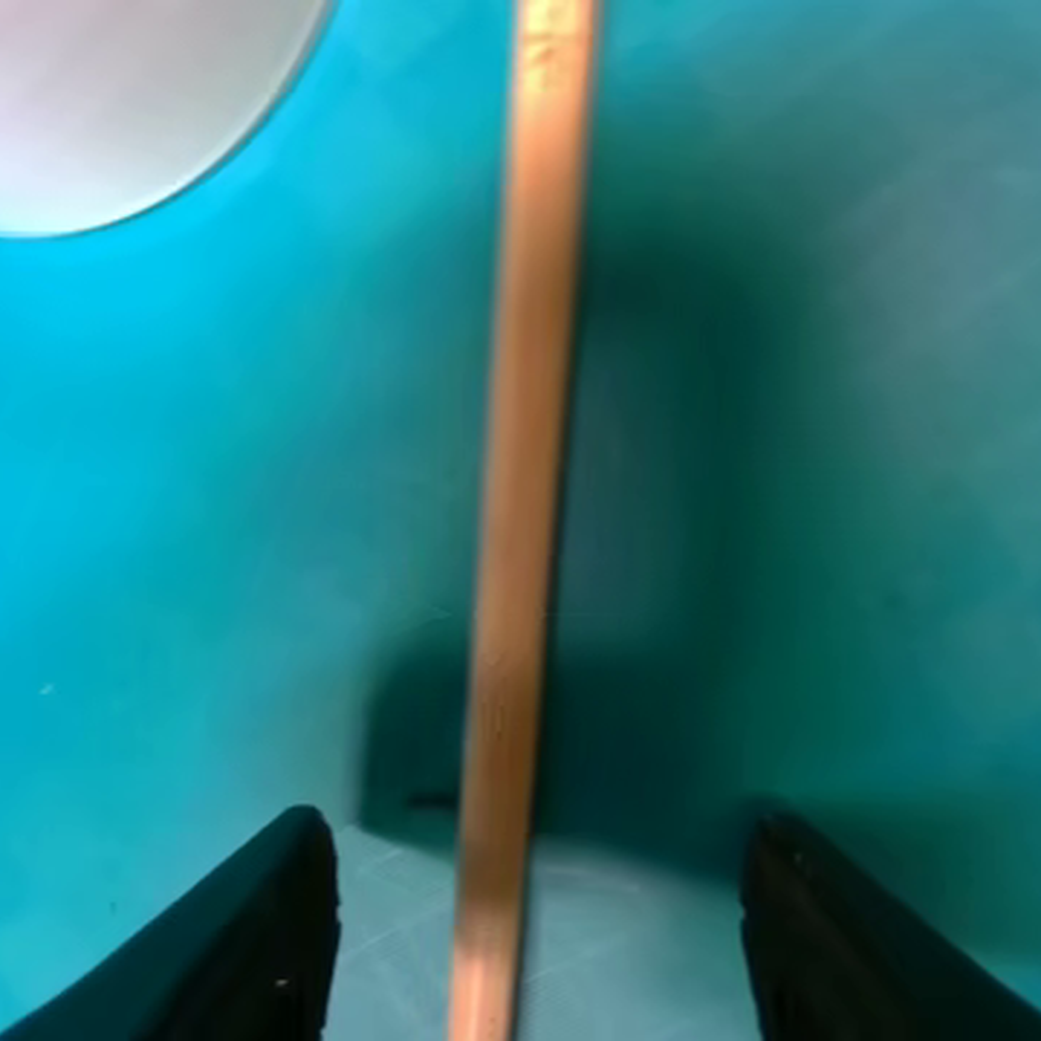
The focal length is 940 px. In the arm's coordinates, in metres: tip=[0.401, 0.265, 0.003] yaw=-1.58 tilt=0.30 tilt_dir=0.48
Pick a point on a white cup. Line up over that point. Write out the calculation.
White cup: at (21, 117)
Going straight down, the gripper lands at: (545, 830)
Gap right in the image ≈ -0.042 m
Gap up in the image ≈ 0.070 m
Image right, in the arm's axes = (cos(yaw), sin(yaw)) = (cos(-1.58), sin(-1.58)) = (-0.009, -1.000)
Image up, in the arm's axes = (-sin(yaw), cos(yaw)) = (1.000, -0.009)
Move = gap right · image right + gap up · image up = -0.042 · (-0.009, -1.000) + 0.070 · (1.000, -0.009) = (0.070, 0.041) m
Target = tip + move = (0.401, 0.265) + (0.070, 0.041) = (0.471, 0.306) m
Length of the move = √(0.070² + 0.041²) = 0.081 m
Lined up already (within 0.02 m)? 0.081 ≥ 0.02, so no
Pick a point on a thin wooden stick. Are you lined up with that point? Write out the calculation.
Thin wooden stick: at (550, 91)
Going straight down, the gripper lands at: (545, 830)
Gap right in the image ≈ -0.001 m
Gap up in the image ≈ 0.076 m
Image right, in the arm's axes = (cos(yaw), sin(yaw)) = (cos(-1.58), sin(-1.58)) = (-0.009, -1.000)
Image up, in the arm's axes = (-sin(yaw), cos(yaw)) = (1.000, -0.009)
Move = gap right · image right + gap up · image up = -0.001 · (-0.009, -1.000) + 0.076 · (1.000, -0.009) = (0.076, 0.000) m
Target = tip + move = (0.401, 0.265) + (0.076, 0.000) = (0.477, 0.265) m
Length of the move = √(0.076² + 0.000²) = 0.076 m
Lined up (within 0.02 m)? 0.076 ≥ 0.02, so no
